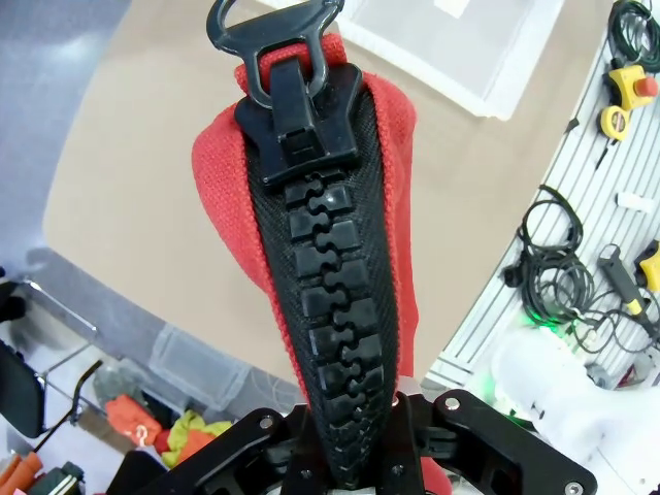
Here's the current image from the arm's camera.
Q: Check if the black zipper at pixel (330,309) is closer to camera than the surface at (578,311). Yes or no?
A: yes
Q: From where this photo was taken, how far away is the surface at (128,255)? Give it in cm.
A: Roughly 45 centimeters from the viewpoint.
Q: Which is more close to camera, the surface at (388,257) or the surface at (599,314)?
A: The surface at (388,257) is closer.
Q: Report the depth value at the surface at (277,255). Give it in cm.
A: I'd say 8 centimeters.
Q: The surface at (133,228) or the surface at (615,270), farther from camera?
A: It's the surface at (615,270).
